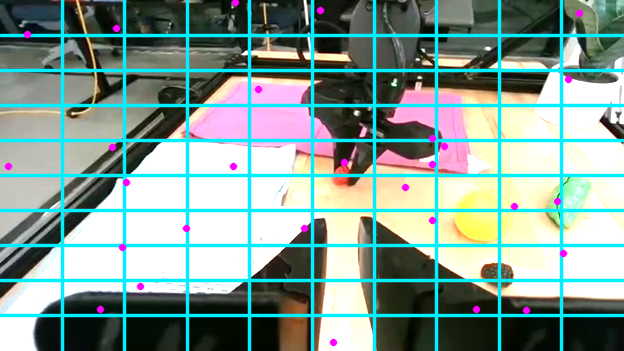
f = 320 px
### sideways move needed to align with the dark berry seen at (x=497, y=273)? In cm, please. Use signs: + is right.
16.0

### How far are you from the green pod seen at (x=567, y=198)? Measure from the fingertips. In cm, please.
37.1

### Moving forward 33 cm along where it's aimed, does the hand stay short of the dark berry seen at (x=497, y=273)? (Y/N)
N

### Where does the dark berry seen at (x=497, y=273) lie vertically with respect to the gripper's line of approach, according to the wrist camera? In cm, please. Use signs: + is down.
12.8

